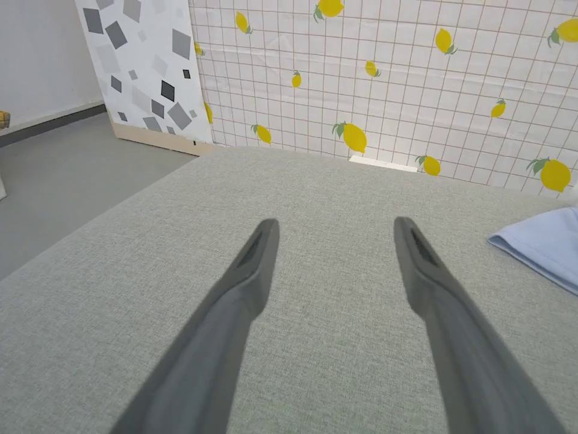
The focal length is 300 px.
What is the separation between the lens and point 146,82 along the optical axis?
116.3cm

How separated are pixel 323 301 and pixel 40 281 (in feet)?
0.838

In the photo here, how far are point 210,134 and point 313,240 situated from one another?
100.5cm

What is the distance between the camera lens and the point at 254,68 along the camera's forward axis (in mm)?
940

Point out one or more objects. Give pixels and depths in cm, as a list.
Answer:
- floor (62, 168): 123.3 cm
- lemon-printed grid panel (423, 78): 74.2 cm

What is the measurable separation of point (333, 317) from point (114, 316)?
0.555 feet

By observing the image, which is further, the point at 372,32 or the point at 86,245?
the point at 372,32

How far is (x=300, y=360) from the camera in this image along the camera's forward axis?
0.201 meters

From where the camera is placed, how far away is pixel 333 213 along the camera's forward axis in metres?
0.325

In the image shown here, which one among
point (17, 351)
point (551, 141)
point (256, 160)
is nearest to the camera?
point (17, 351)

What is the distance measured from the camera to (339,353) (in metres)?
0.201

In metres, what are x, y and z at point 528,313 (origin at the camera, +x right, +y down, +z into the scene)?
(0.187, 0.077, 0.208)

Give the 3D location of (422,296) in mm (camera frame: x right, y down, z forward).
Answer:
(38, 23, 80)

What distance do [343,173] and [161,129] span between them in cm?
110.8

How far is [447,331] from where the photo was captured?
6.5 centimetres

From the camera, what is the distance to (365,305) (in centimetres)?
22.8

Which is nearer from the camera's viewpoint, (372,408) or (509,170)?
(372,408)

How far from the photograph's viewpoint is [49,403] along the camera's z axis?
197 millimetres
